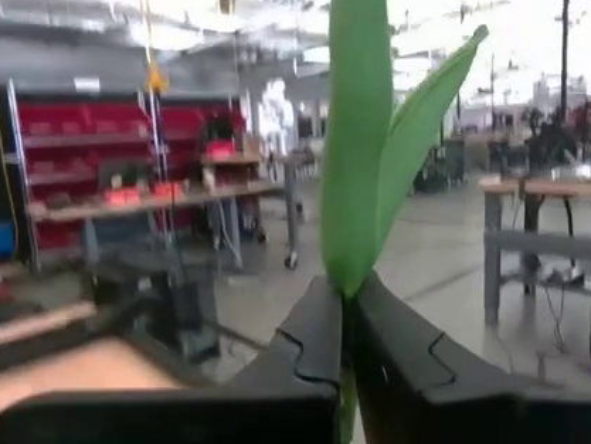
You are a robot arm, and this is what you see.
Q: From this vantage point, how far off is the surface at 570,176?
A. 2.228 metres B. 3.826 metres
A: A.
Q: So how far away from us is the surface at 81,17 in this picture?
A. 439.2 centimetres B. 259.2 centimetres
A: A.
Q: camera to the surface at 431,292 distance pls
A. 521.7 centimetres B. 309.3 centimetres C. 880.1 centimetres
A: B.
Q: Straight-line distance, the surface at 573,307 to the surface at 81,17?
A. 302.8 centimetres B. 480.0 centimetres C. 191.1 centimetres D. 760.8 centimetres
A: B.
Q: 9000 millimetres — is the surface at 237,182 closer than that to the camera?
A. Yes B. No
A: A.
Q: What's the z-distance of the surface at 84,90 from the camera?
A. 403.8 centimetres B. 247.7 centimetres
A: A.
